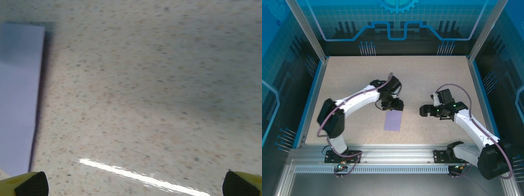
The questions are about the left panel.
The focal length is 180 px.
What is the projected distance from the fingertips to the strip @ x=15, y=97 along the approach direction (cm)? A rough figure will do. About 16 cm
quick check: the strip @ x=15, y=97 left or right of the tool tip Left
